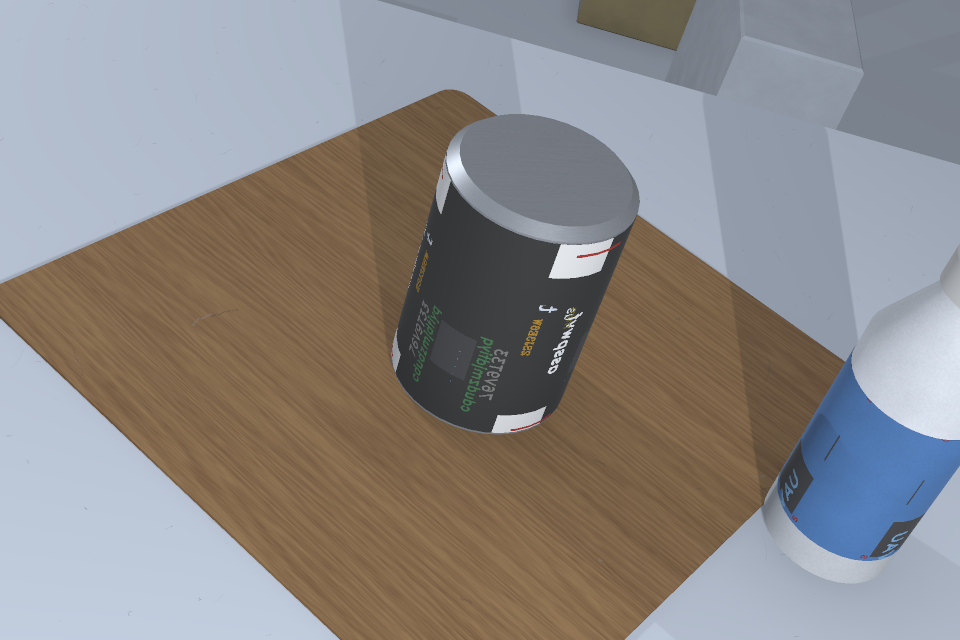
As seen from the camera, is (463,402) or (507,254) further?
(463,402)

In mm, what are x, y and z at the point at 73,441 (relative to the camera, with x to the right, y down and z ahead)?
(-149, 44, 503)

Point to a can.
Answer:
(511, 271)

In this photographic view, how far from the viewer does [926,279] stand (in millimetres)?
711

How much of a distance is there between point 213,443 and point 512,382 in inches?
4.54

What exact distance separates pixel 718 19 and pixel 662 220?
148.9 centimetres

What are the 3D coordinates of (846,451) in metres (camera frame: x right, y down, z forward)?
(0.135, 0.048, 0.506)

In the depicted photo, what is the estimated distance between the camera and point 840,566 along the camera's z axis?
0.535 metres

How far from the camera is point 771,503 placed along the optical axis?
0.553m

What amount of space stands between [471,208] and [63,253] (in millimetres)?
191

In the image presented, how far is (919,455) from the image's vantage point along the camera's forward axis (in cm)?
49.1

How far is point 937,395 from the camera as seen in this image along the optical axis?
47.4cm

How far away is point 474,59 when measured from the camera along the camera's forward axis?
2.493ft

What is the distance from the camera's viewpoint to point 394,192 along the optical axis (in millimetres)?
654

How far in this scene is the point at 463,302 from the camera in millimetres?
508

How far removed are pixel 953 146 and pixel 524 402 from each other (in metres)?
2.425

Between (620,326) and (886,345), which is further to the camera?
(620,326)

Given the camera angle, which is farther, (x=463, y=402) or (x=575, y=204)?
(x=463, y=402)
